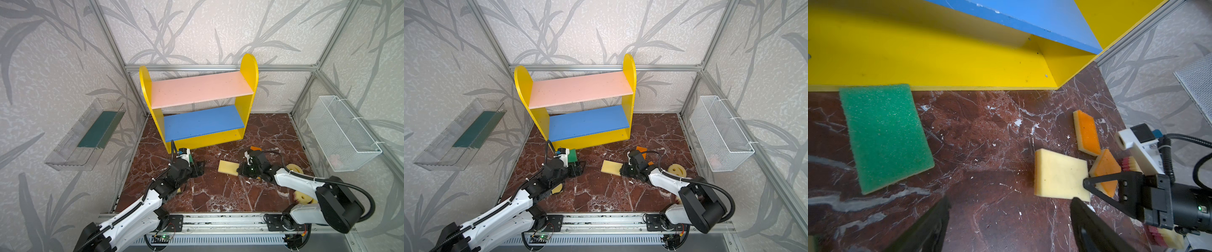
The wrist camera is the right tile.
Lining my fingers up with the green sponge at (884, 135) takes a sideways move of 15 cm left.
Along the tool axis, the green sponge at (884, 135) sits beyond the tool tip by 9 cm.
